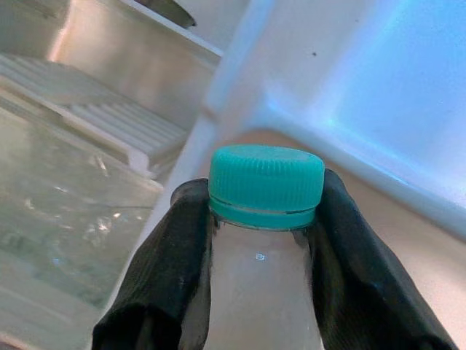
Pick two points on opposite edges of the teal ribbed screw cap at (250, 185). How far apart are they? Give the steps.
Real size: about 2.9 cm
Endpoints: (209, 182), (321, 192)
Size in the image = sqrt((321 - 209)^2 + (192 - 182)^2) = 112 px
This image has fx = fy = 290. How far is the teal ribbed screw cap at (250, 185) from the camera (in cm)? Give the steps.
Distance = focal length * real size / size in the image = 290 * 2.9 / 112 = 7.5 cm
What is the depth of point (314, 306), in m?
0.080
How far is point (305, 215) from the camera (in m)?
0.072
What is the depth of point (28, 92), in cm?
30.9
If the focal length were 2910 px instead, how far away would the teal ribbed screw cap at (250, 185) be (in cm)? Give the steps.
Distance = focal length * real size / size in the image = 2910 * 2.9 / 112 = 75.3 cm
